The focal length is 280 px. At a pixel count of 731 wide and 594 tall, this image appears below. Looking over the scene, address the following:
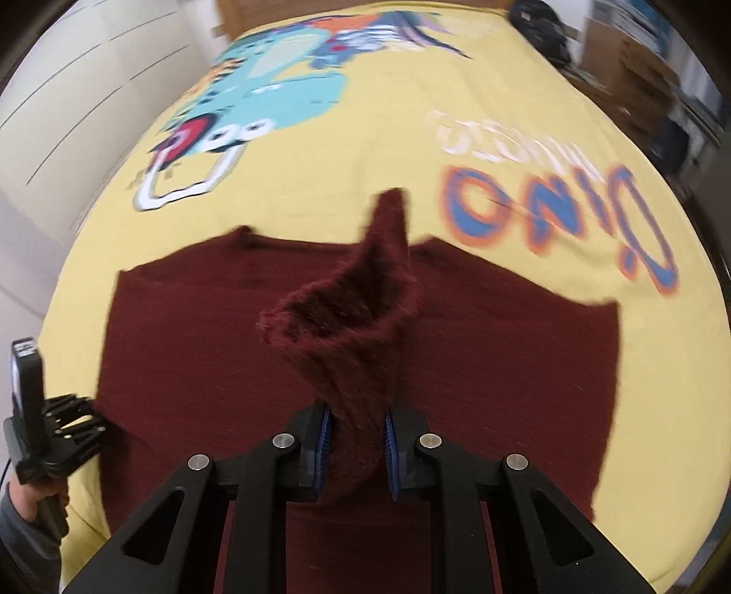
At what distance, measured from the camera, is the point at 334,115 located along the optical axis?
35.5 cm

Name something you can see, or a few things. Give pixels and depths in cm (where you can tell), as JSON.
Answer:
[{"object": "ribbed sleeve cuff", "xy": [347, 320]}, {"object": "maroon sweater", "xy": [493, 365], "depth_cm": 17.4}]

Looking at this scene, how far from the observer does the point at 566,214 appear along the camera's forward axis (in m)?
0.227

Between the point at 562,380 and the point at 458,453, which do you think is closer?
the point at 458,453

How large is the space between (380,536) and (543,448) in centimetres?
12.0

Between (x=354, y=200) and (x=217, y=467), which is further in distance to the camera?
(x=354, y=200)

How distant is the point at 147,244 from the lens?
0.988 feet

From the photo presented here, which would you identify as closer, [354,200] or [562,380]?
[562,380]

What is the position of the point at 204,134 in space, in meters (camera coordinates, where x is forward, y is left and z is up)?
(0.413, 0.310, 0.356)

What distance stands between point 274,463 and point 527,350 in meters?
0.177

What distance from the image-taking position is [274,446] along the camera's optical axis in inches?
2.83

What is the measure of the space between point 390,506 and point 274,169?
360 millimetres

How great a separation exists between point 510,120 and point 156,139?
0.821 meters

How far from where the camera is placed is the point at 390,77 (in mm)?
414

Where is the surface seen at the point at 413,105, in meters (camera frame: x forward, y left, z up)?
(0.346, -0.082, 0.324)

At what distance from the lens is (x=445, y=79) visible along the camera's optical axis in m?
0.396

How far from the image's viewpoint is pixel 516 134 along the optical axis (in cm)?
29.9

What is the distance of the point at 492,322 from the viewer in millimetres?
186
